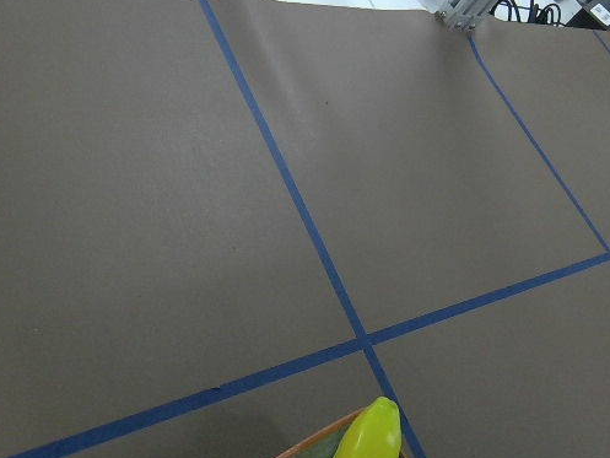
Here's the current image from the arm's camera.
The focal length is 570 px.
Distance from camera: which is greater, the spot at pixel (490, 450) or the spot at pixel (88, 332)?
spot at pixel (490, 450)
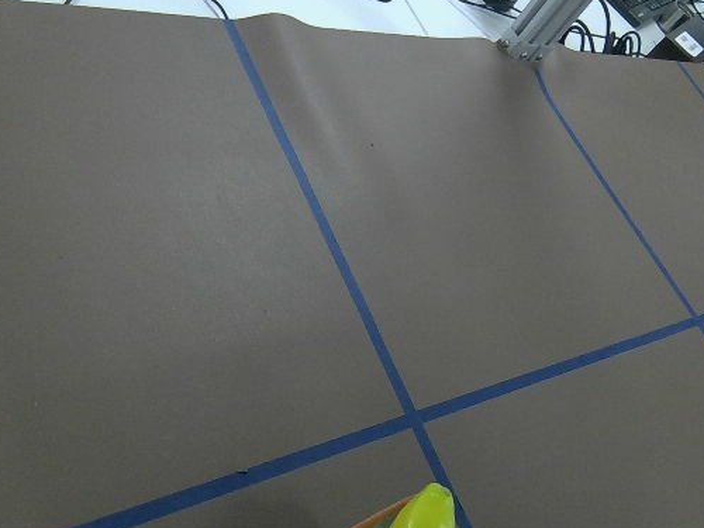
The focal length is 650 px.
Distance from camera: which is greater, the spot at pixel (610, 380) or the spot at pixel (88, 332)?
spot at pixel (610, 380)
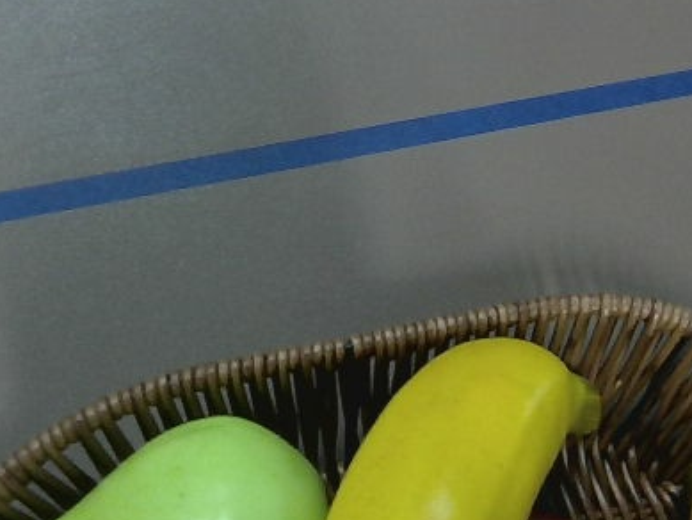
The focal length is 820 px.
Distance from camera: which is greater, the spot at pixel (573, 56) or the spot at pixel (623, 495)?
spot at pixel (573, 56)
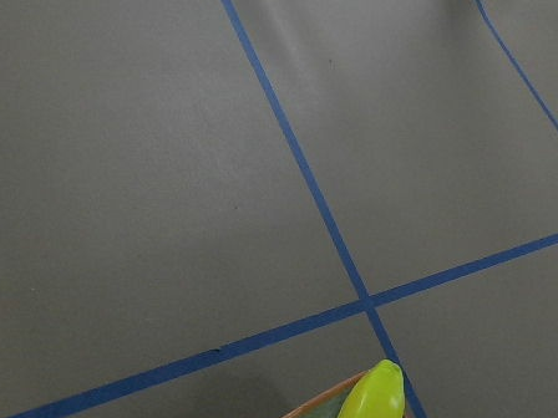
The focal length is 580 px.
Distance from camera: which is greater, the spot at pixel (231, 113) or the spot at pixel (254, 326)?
spot at pixel (231, 113)
